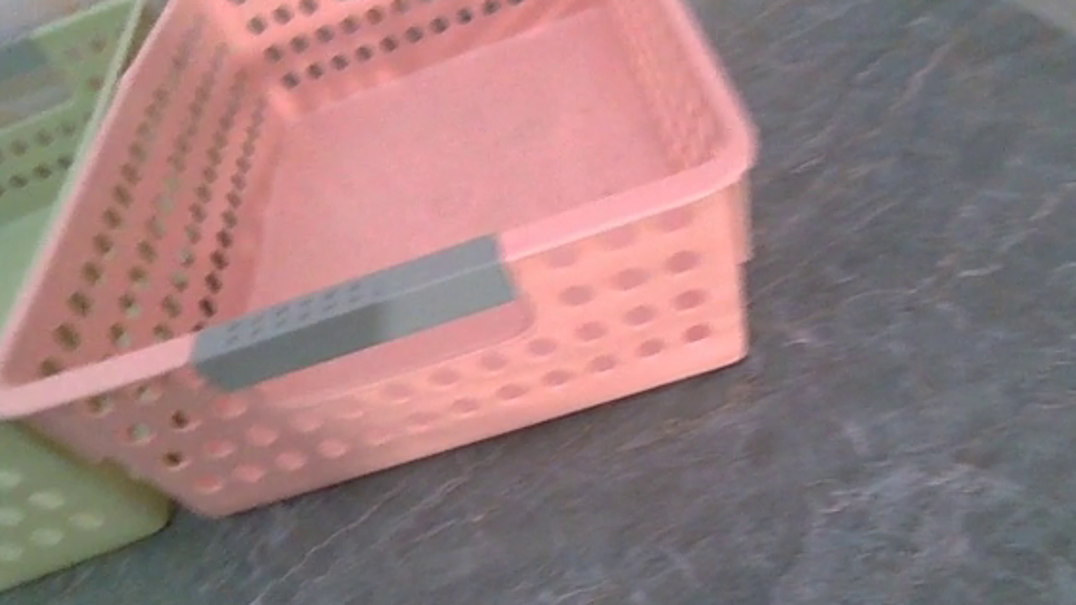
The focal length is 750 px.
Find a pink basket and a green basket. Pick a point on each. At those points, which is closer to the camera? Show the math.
Pink basket: at (263, 314), depth ≈ 17.9 cm
Green basket: at (54, 508), depth ≈ 23.3 cm
Comparison: 17.9 < 23.3
Answer: pink basket
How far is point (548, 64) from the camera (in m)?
0.381
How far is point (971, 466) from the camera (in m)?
0.201
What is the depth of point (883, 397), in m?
0.221
